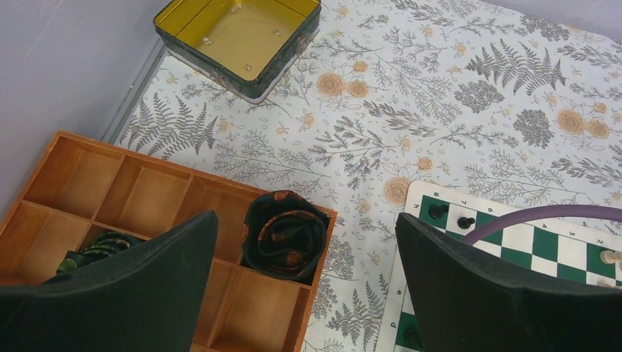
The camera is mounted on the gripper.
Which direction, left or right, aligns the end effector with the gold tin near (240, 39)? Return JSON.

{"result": "left"}

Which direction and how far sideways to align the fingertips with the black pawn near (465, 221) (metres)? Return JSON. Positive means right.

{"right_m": 0.197}

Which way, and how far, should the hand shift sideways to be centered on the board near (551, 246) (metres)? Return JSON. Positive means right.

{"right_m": 0.312}

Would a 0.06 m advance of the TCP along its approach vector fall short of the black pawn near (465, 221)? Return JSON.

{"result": true}

